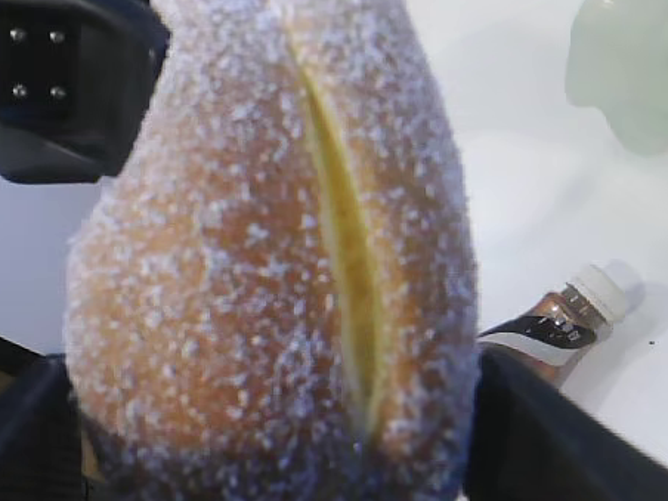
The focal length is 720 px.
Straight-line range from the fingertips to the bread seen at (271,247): 4.6 centimeters.
